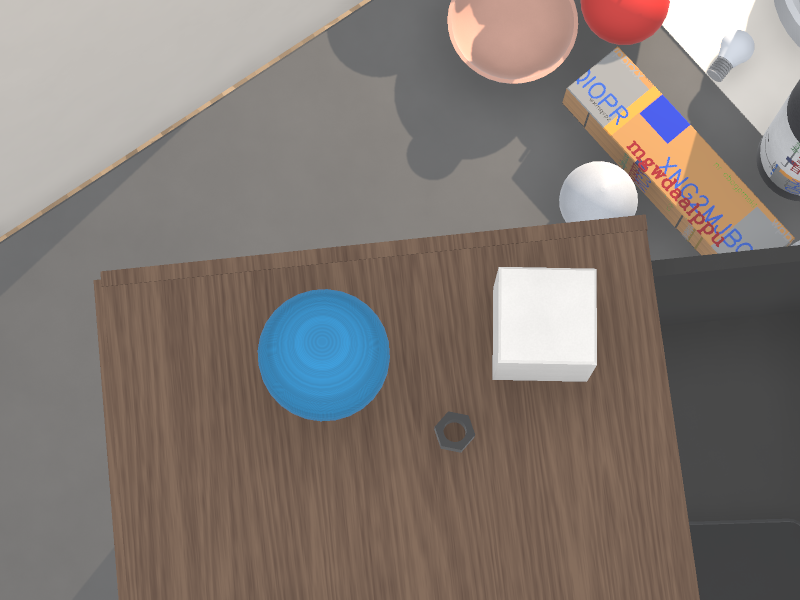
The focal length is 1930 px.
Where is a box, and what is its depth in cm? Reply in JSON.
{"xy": [670, 160], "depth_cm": 140.3}
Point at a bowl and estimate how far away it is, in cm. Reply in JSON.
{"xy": [513, 36], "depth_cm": 145.7}
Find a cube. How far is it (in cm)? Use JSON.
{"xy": [544, 324], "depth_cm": 84.1}
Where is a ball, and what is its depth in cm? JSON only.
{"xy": [597, 193], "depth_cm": 137.6}
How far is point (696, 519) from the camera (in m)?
1.033
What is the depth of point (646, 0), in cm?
140.6
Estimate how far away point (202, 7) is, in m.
2.115
